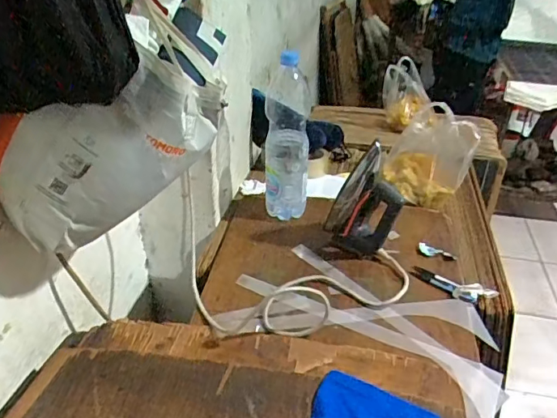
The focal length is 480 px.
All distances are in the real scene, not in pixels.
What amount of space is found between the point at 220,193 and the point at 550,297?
1686 millimetres

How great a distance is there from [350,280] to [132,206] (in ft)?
1.400

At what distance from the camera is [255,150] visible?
132.1 cm

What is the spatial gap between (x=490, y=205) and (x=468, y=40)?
1235 mm

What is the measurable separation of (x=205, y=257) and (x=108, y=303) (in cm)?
20.8

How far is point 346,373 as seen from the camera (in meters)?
0.699

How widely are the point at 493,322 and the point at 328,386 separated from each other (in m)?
0.329

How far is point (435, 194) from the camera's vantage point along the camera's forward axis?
1.095m

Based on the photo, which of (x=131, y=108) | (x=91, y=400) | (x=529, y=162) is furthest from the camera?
(x=529, y=162)

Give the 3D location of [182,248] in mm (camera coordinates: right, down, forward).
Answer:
(-219, 89, 1102)

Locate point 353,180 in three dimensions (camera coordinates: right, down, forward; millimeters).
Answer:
(141, -54, 910)

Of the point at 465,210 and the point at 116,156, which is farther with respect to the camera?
the point at 465,210

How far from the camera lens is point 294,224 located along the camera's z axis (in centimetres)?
101.2

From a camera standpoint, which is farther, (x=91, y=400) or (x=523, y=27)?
(x=523, y=27)

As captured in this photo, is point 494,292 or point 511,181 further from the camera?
point 511,181

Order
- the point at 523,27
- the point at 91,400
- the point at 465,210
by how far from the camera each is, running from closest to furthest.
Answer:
1. the point at 91,400
2. the point at 465,210
3. the point at 523,27

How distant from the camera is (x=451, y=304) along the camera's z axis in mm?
838

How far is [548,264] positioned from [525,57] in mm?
955

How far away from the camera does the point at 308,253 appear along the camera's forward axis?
0.937 metres

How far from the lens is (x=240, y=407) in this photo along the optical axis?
65.6 cm

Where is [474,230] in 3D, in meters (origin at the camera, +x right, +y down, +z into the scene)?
(0.429, 0.047, 1.060)

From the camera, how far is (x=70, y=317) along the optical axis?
2.818 feet

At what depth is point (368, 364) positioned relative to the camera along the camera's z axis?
2.352 ft
